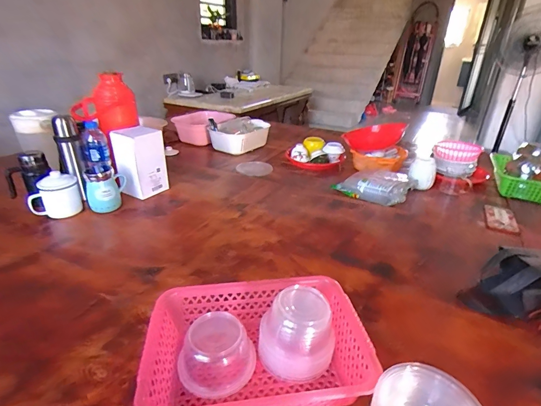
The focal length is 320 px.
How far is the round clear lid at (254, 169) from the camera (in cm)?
135.4
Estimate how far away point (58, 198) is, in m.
0.884
